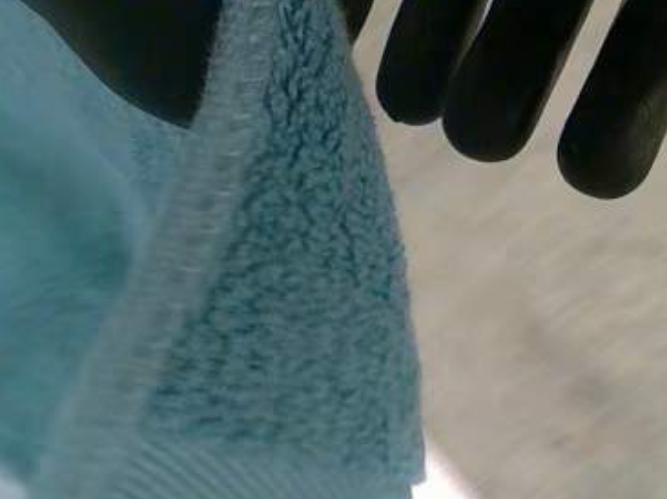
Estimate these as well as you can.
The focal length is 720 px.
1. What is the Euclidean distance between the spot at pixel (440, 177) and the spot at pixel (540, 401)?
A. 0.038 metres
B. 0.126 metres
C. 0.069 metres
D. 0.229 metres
D
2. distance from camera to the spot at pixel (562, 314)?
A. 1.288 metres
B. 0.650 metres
B
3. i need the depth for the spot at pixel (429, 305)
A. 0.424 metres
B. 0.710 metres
B
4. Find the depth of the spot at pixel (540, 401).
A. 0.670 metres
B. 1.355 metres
A
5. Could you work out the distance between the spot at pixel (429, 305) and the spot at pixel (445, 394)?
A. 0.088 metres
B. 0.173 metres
A
